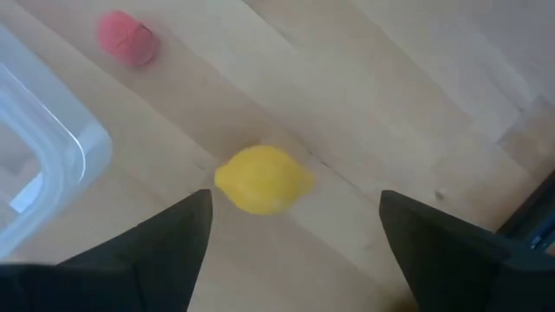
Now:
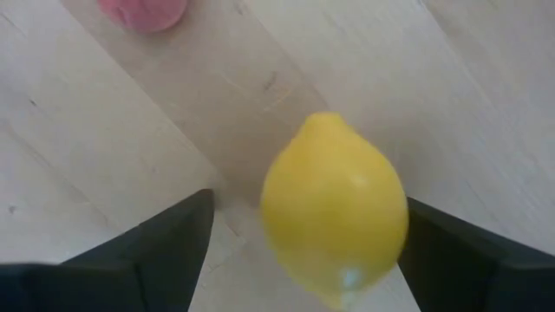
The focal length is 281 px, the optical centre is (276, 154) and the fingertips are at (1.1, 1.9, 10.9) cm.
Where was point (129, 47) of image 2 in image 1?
[130, 76]
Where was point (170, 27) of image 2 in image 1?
[148, 60]
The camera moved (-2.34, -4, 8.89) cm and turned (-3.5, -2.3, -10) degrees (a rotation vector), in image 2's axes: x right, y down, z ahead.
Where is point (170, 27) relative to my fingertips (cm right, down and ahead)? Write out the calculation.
In image 1: (148, 60)
Lens distortion: small
With the camera's turn undone = (148, 60) rotated by (3.5, 2.3, 10) degrees = (178, 22)
Parallax in x = 178 - 170 = 8 px, too small to triangulate
Depth by eye ~ 9.4 cm
Right of the camera = (x - centre x) * depth / focal length = (170 - 276) * 9.4 / 281 = -3.5 cm
Down from the camera = (y - centre y) * depth / focal length = (27 - 154) * 9.4 / 281 = -4.2 cm
From the fingertips = (right, down, depth) - fingertips = (-3.5, -4.2, 9.4) - (1.1, 1.9, 10.9) = (-4.6, -6.1, -1.5) cm
Between the fingers? no
